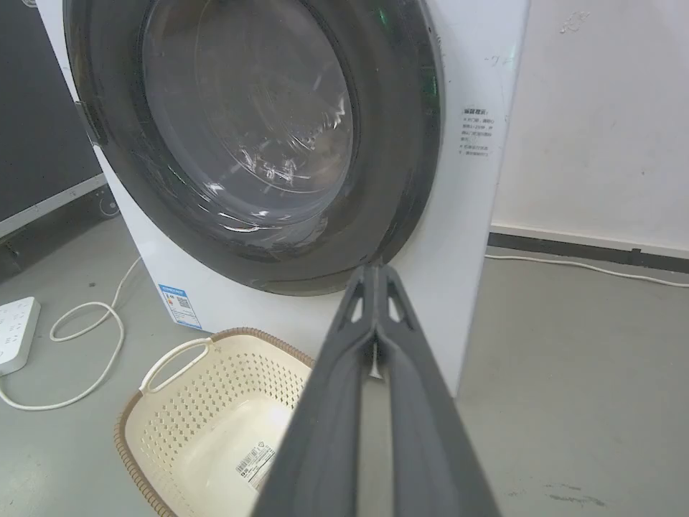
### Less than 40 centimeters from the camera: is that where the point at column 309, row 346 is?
No.

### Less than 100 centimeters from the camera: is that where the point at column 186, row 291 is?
Yes.

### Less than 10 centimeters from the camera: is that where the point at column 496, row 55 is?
No.

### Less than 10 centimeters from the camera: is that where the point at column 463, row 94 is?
No.

